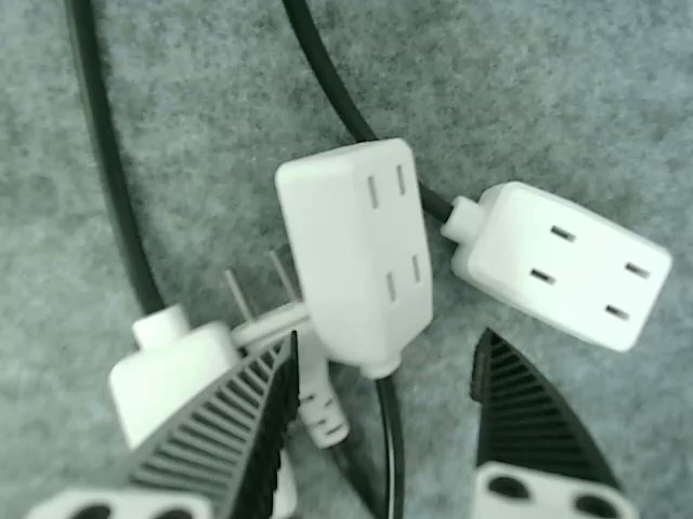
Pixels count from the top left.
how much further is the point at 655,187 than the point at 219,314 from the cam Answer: 2.1 cm
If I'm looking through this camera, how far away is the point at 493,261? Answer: 12.9 cm
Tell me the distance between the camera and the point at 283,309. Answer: 13.0 cm
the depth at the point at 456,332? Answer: 14.4 cm
